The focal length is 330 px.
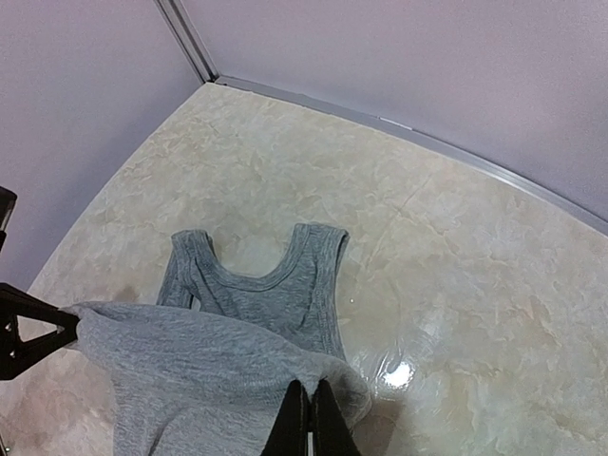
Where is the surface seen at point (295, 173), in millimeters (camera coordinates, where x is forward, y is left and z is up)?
(364, 11, 60)

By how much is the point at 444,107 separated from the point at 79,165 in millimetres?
543

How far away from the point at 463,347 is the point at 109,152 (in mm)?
578

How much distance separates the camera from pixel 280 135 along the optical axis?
0.404 meters

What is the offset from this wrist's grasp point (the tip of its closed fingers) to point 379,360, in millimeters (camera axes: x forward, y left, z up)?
(151, -59, -56)

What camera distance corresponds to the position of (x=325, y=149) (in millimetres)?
371

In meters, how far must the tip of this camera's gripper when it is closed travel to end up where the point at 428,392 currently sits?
0.177

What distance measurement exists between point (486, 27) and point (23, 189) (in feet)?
2.053

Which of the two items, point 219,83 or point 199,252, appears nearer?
point 199,252

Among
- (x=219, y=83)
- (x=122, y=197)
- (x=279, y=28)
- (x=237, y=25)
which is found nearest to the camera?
(x=279, y=28)

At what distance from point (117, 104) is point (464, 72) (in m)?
0.512

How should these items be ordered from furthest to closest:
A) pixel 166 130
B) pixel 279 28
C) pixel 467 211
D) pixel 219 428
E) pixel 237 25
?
pixel 166 130 → pixel 237 25 → pixel 279 28 → pixel 467 211 → pixel 219 428

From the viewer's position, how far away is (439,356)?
0.761ft

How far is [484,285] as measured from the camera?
0.249 metres

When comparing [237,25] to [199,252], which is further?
[237,25]

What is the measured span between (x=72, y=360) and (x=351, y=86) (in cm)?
49.4

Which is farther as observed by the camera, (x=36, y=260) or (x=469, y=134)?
(x=36, y=260)

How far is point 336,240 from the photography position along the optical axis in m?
0.295

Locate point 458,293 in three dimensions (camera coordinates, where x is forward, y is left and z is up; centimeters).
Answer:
(25.3, -13.1, -5.7)

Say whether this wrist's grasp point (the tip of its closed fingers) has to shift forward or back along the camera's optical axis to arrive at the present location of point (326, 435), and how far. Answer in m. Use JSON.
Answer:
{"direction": "back", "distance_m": 0.031}

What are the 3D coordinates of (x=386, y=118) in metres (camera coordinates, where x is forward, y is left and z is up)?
(0.376, -0.099, 0.133)

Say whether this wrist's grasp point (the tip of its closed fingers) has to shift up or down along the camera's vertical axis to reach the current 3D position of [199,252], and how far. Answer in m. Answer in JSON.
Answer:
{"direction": "up", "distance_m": 0.026}

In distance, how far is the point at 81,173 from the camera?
17.83 inches

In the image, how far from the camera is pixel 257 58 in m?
0.444

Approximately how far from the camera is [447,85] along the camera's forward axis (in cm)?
27.7

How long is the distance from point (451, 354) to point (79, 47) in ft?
2.006

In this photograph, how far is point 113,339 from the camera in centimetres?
18.0
